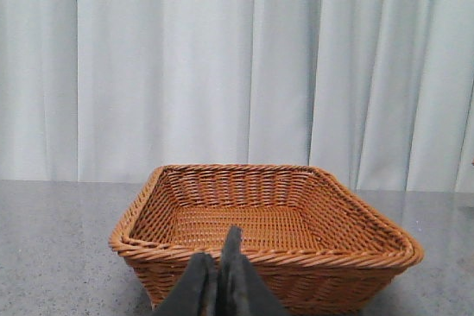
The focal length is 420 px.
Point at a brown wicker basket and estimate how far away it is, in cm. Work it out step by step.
Position in the image: (265, 259)
Opposite edges: (113, 230), (420, 245)
Span in pixels = sqrt((420 - 113)^2 + (245 - 230)^2) = 307 px
Actual span: about 24.0 cm
Depth = focal length * actual span / span in pixels = 420 * 24.0 / 307 = 32.8 cm
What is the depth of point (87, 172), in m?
0.794
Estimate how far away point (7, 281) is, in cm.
39.3
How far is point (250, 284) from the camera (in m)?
0.097
